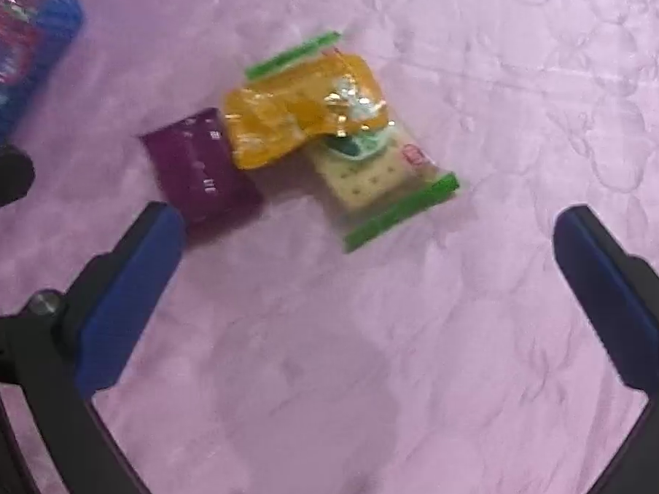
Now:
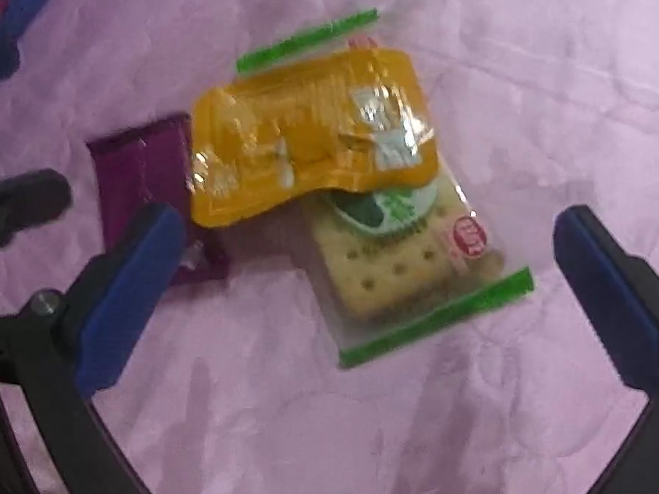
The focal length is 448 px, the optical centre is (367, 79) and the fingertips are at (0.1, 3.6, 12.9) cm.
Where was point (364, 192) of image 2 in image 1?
[346, 136]
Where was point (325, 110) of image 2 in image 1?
[314, 92]
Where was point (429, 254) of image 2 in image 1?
[391, 169]
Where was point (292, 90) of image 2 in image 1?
[290, 84]
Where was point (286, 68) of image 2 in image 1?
[283, 73]
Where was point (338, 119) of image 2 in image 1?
[324, 96]
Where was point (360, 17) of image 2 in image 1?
[326, 37]
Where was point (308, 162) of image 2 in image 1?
[308, 123]
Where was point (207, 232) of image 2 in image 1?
[243, 180]
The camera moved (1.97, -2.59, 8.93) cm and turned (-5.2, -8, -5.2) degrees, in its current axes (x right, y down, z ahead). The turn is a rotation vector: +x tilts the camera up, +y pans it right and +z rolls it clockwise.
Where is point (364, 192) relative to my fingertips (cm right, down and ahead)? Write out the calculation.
In image 1: (346, 136)
Lens distortion: small
With the camera's turn undone = (346, 136) rotated by (5.2, 8, 5.2) degrees = (405, 96)
Parallax in y = 96 - 192 = -96 px
Pixels from centre = 96 - 79 = 17 px
Depth = (focal length * move down - pixels from centre * move ahead) / parallax = (448 * (-2.59) - 17 * 8.93) / (-96) = (-1160.32 - 151.81) / (-96) = -1312.13 / (-96) = 13.7 cm
Right of the camera = (x - centre x) * depth / focal length = (364 - 367) * 13.7 / 448 = -0.1 cm
Down from the camera = (y - centre y) * depth / focal length = (192 - 79) * 13.7 / 448 = 3.5 cm
From the fingertips = (right, down, depth) - fingertips = (-0.1, 3.5, 13.7) - (0.1, 3.6, 12.9) = (-0.2, -0.1, 0.8) cm
Between the fingers? maybe
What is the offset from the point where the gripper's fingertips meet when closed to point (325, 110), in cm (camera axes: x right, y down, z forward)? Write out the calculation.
In image 1: (314, 92)
Lens distortion: small
With the camera's turn undone = (314, 92) rotated by (5.2, 8, 5.2) degrees = (378, 49)
Parallax in y = 49 - 110 = -61 px
Pixels from centre = 49 - 79 = -30 px
Depth = (focal length * move down - pixels from centre * move ahead) / parallax = (448 * (-2.59) - (-30) * 8.93) / (-61) = (-1160.32 - (-267.9)) / (-61) = -892.42 / (-61) = 14.6 cm
Right of the camera = (x - centre x) * depth / focal length = (325 - 367) * 14.6 / 448 = -1.4 cm
Down from the camera = (y - centre y) * depth / focal length = (110 - 79) * 14.6 / 448 = 1.0 cm
From the fingertips = (right, down, depth) - fingertips = (-1.4, 1.0, 14.6) - (0.1, 3.6, 12.9) = (-1.5, -2.6, 1.7) cm
Between the fingers? no
